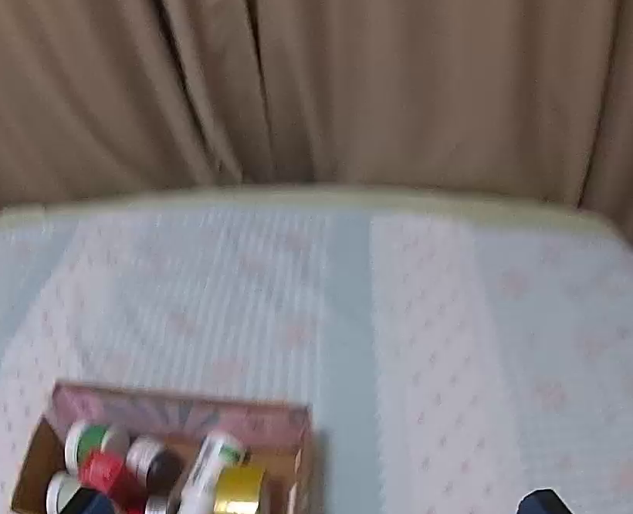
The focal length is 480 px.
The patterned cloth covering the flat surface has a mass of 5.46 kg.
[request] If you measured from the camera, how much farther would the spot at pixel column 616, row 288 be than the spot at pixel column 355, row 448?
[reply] 18 cm
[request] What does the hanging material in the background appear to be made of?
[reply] Fabric.
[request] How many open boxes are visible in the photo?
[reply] There is one open box visible.
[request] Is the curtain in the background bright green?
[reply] No, the curtain in the background is brown.
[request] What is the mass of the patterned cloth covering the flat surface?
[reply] 5.46 kg.
